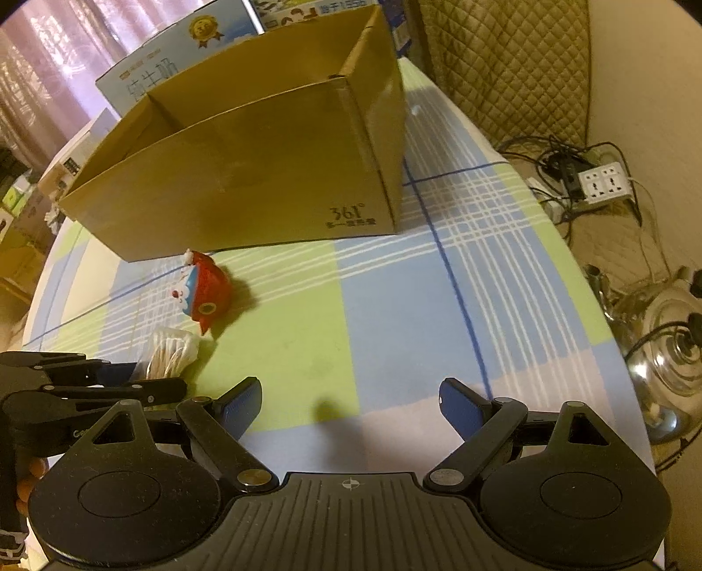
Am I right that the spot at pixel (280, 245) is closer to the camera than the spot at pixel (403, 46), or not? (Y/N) Y
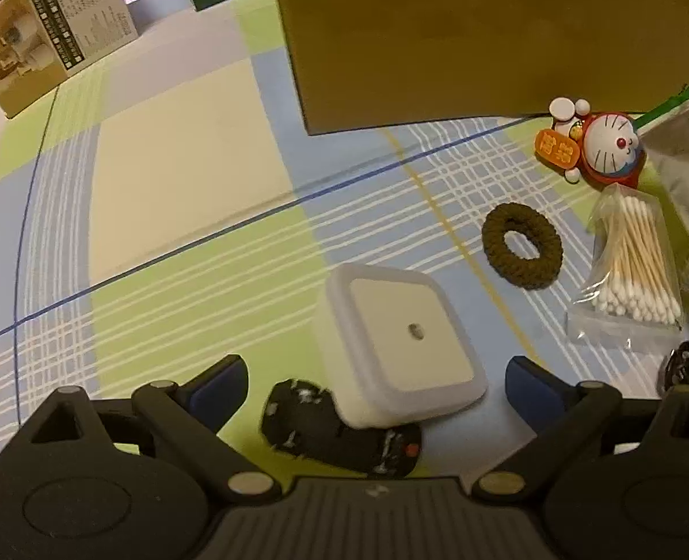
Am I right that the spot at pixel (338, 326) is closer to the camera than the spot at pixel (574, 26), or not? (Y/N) Y
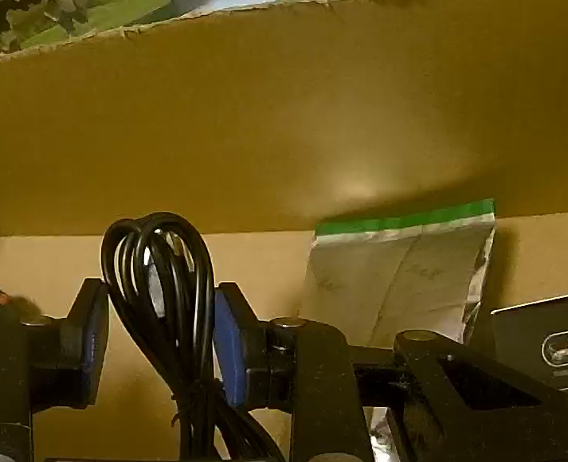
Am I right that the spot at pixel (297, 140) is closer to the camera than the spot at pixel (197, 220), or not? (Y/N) Y
